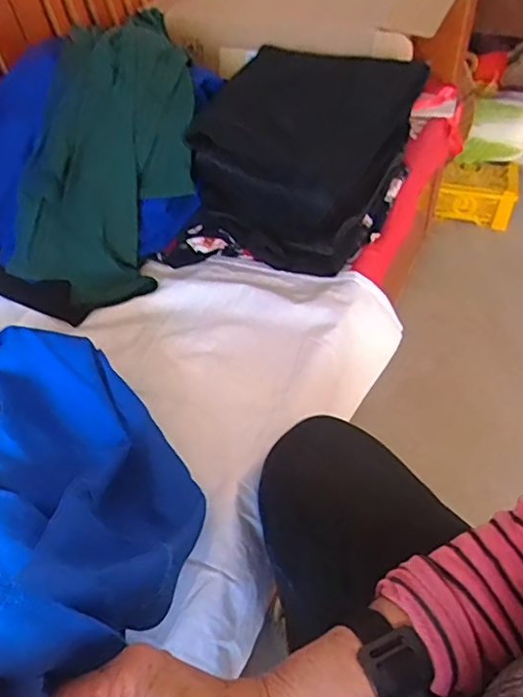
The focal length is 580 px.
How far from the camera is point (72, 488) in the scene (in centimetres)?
45.0

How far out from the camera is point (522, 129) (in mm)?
1455

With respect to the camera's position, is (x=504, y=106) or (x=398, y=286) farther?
(x=504, y=106)

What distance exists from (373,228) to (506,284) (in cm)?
79.9

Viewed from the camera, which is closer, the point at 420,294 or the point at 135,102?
the point at 135,102

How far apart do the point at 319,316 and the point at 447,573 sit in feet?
1.367

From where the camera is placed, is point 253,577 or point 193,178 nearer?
point 253,577

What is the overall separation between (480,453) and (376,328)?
1.573 feet

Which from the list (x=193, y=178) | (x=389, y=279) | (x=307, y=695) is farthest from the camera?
(x=389, y=279)

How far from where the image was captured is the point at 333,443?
1.731ft

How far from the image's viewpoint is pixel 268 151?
0.700m

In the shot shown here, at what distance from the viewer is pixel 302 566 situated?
50.0cm

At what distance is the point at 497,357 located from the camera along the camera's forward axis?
3.946ft

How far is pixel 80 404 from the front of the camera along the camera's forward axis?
1.887 feet

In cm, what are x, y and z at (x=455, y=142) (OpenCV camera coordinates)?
(36.3, -38.2, 111.1)

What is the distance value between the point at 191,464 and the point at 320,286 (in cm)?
31.0

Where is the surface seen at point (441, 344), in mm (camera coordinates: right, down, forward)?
(371, -8, 1198)

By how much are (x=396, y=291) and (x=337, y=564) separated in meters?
0.831

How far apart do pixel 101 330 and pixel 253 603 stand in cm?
37.6

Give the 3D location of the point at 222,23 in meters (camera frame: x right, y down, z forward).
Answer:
(-0.075, -0.635, 1.202)

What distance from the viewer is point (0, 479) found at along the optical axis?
1.665 ft

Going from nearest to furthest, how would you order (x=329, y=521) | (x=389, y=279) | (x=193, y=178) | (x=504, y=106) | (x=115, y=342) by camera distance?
(x=329, y=521)
(x=115, y=342)
(x=193, y=178)
(x=389, y=279)
(x=504, y=106)

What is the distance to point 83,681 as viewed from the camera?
12.01 inches
